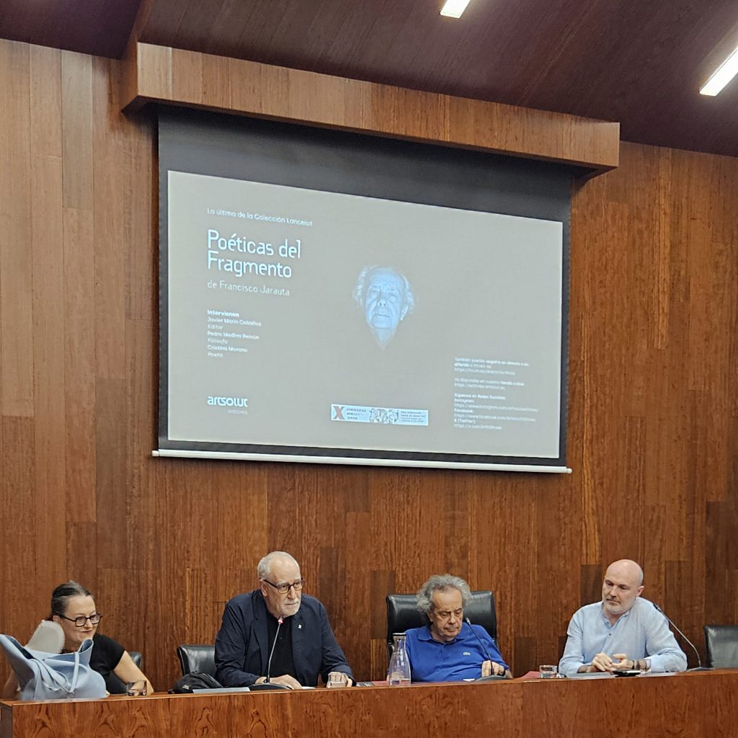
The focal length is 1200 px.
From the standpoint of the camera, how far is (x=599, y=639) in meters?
5.11

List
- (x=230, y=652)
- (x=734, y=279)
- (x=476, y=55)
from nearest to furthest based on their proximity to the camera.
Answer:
(x=230, y=652) → (x=476, y=55) → (x=734, y=279)

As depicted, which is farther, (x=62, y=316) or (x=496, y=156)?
(x=496, y=156)

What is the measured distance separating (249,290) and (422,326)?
2.88 feet

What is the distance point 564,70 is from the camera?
5625 millimetres

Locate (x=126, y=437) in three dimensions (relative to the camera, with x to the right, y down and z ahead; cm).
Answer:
(-102, 29, 504)

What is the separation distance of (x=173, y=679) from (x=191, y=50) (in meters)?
2.65

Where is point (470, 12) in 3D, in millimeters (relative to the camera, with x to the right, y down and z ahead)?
(441, -1541, 5195)

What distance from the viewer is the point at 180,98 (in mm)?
5008

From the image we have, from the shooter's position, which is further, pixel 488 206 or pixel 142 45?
pixel 488 206

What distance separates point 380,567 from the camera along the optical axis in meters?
5.52

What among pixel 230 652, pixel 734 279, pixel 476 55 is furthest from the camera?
pixel 734 279

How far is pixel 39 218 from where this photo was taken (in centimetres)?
496

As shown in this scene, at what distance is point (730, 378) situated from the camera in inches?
254

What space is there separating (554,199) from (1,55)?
2701 millimetres

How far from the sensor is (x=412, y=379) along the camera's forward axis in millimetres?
5637

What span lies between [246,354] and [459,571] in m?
1.47

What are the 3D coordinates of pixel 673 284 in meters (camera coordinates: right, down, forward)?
(1.60, -0.45, 6.33)

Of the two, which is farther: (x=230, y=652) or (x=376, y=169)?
(x=376, y=169)

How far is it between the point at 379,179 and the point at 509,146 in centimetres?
65

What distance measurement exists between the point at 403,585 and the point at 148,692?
2.32 metres

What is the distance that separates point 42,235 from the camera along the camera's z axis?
4.95 meters

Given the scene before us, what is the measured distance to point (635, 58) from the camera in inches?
224
